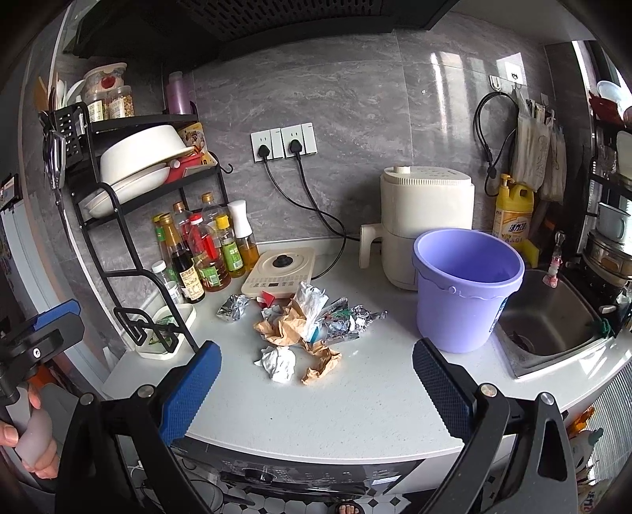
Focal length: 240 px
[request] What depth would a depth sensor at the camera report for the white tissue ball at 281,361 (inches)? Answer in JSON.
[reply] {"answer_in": 15.2}
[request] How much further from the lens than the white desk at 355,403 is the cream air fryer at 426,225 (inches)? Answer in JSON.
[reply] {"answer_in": 4.5}
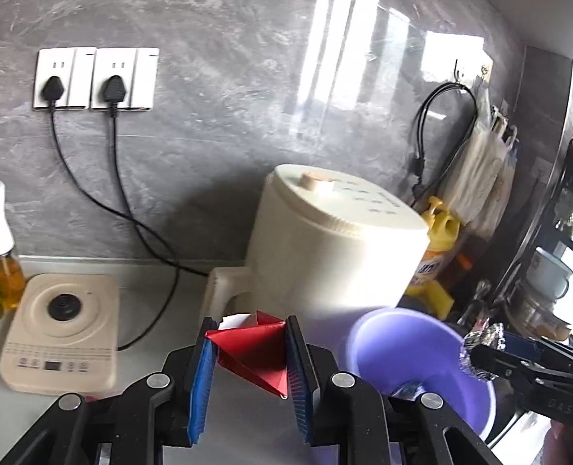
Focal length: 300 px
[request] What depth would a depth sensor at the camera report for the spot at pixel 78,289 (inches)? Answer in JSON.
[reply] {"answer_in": 14.9}
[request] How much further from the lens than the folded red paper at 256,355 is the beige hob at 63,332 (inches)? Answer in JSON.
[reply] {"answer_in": 7.8}
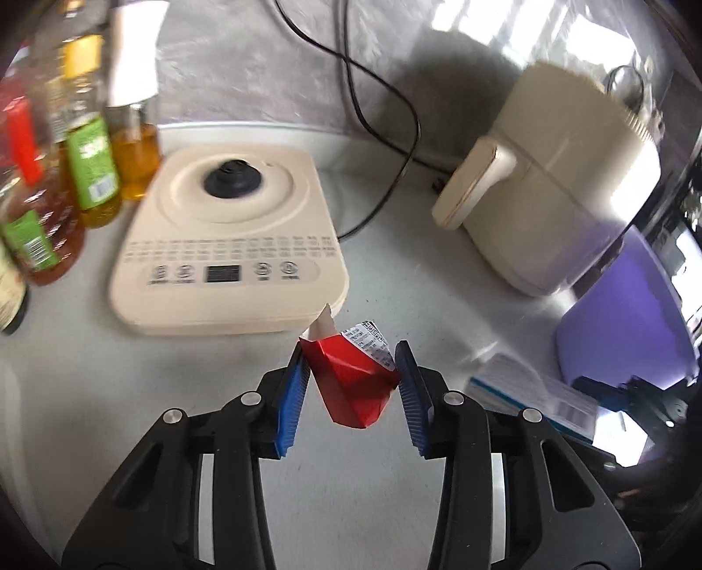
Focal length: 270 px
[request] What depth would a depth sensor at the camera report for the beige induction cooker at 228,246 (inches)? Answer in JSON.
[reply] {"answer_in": 6.9}
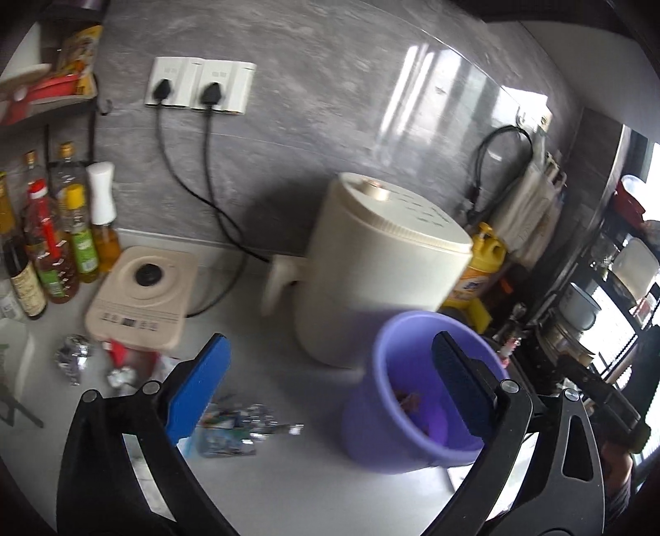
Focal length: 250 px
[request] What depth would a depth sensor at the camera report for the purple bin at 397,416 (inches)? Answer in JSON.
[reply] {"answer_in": 6.8}
